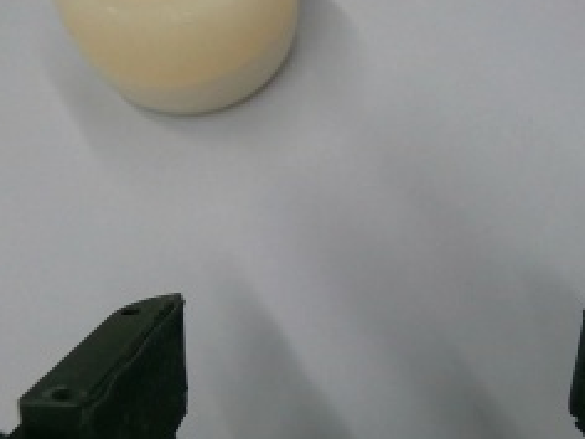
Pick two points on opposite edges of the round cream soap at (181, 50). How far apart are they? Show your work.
Real size ≈ 5.2 cm
Edge pixels: (80, 50), (288, 50)
Size in the image = 288 − 80 = 208 px
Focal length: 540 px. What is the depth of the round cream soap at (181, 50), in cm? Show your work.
Distance from the camera = focal length × real size ÷ size in the image = 540 × 5.2 ÷ 208 = 13.5 cm
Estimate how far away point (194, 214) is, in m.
0.142
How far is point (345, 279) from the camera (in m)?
0.133
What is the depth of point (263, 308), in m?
0.132
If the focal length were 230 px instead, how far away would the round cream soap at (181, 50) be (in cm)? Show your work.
Distance from the camera = focal length × real size ÷ size in the image = 230 × 5.2 ÷ 208 = 5.8 cm
